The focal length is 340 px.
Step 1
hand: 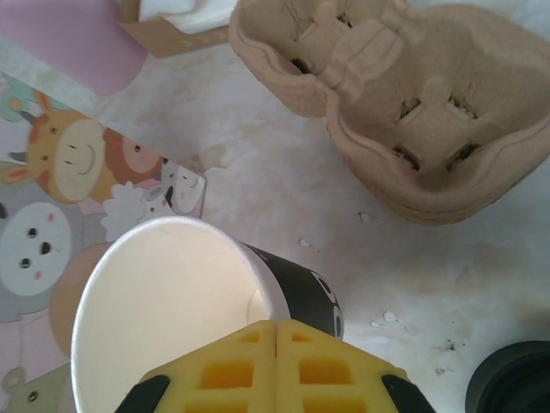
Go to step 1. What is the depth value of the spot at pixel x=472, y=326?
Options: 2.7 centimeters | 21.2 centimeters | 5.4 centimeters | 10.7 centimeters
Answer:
21.2 centimeters
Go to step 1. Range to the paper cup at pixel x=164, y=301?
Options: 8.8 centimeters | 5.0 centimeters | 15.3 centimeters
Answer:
15.3 centimeters
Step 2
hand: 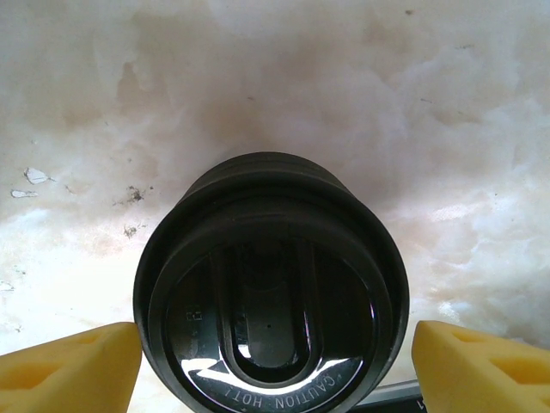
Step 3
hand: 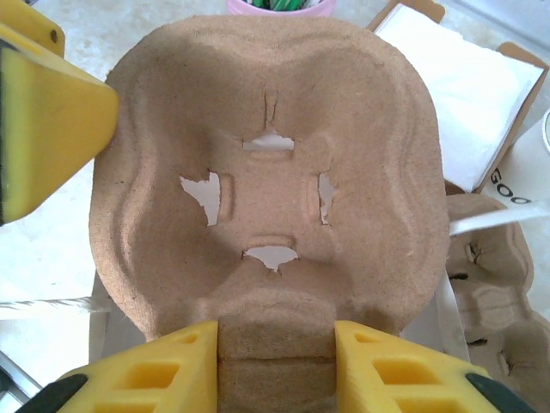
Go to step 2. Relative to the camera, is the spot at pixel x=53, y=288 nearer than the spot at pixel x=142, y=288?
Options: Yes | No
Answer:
No
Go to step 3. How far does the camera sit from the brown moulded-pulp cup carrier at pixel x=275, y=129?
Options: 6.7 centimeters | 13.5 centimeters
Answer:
13.5 centimeters
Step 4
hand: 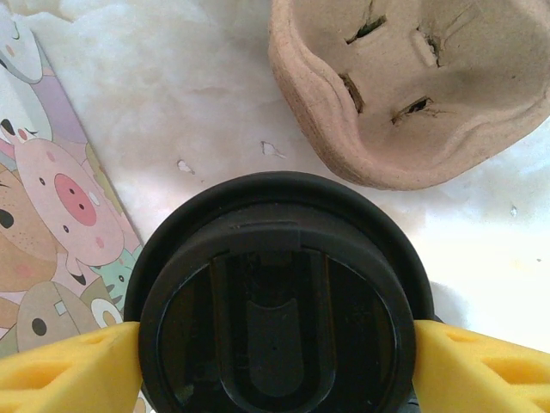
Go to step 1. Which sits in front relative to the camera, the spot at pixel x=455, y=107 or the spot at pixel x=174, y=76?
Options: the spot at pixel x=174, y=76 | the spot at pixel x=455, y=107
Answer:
the spot at pixel x=455, y=107
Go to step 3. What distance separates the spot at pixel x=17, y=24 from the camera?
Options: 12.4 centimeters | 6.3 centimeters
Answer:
12.4 centimeters
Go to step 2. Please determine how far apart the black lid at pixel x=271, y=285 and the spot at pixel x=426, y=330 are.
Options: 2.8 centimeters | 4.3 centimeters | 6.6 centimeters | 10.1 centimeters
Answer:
4.3 centimeters
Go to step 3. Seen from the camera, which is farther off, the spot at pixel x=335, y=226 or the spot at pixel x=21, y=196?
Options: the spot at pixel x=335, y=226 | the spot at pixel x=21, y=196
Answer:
the spot at pixel x=335, y=226
